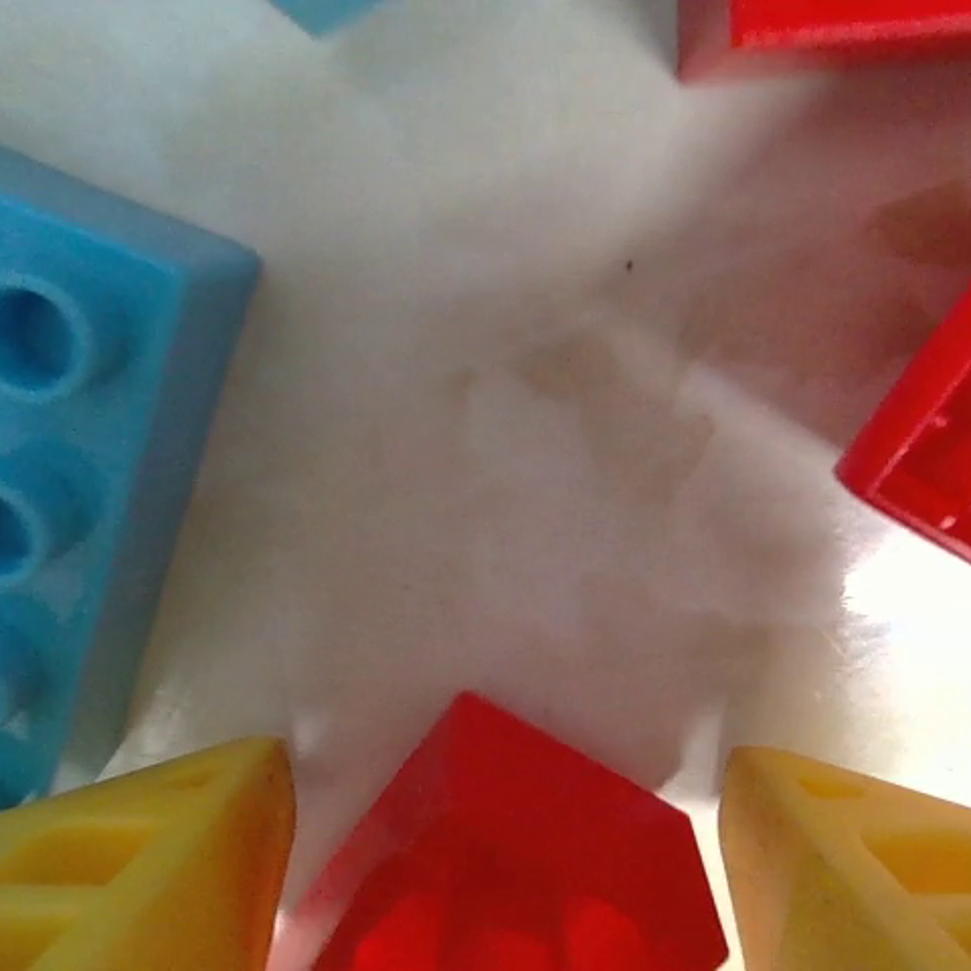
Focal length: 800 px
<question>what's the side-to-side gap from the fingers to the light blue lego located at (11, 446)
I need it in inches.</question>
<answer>1.6in left</answer>
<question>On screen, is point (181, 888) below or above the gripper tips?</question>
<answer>below</answer>
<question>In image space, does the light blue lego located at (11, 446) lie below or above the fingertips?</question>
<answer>above</answer>
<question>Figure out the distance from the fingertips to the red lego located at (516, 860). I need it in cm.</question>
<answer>2.3cm</answer>
